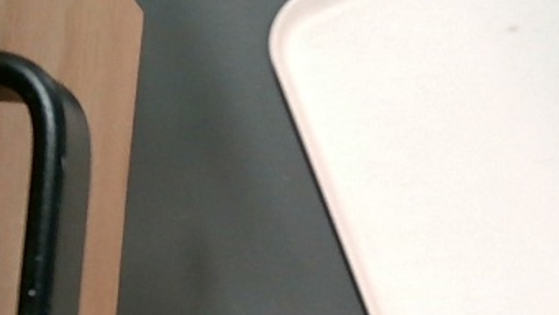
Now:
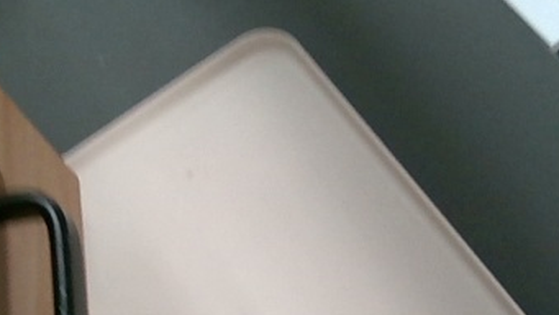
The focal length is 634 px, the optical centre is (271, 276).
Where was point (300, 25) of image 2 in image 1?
out of view
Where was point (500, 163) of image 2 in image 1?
out of view
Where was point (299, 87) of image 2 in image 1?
out of view
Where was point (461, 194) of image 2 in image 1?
out of view
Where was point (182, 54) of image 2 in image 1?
out of view
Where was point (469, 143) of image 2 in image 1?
out of view
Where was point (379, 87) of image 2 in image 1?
out of view
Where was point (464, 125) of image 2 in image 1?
out of view
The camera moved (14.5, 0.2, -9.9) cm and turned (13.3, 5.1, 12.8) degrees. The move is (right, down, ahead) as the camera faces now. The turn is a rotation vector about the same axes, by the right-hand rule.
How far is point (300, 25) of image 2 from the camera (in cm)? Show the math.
Match in image 1: out of view, so can't triangulate
Depth ≈ 52.3 cm
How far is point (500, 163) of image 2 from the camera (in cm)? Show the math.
Match in image 1: out of view, so can't triangulate
Depth ≈ 46.9 cm
